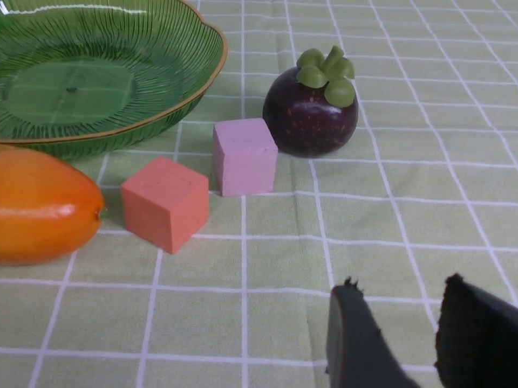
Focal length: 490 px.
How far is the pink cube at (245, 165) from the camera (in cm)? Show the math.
True size ≈ 4.8 cm
Endpoints: (242, 119), (248, 195)
Size in pixels = √((248 - 242)² + (195 - 119)²) = 76 px
Depth = focal length × true size / size in pixels = 490 × 4.8 / 76 = 30.9 cm
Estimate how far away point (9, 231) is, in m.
0.234
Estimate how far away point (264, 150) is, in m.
0.291
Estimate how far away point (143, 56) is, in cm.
44.0
